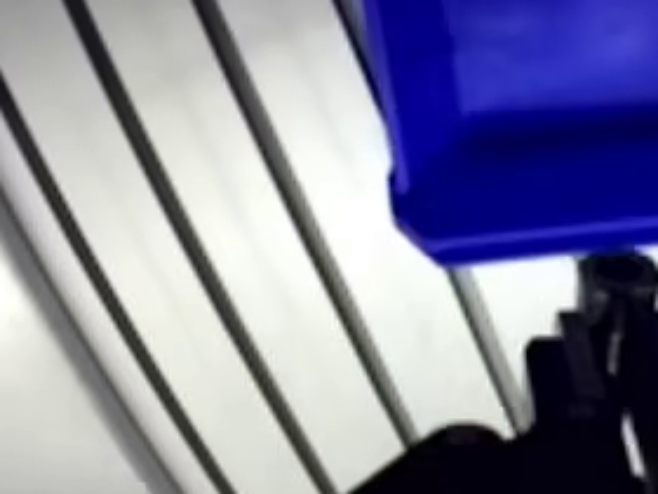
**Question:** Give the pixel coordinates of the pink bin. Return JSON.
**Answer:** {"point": null}

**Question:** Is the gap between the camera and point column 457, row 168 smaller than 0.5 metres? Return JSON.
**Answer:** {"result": true}

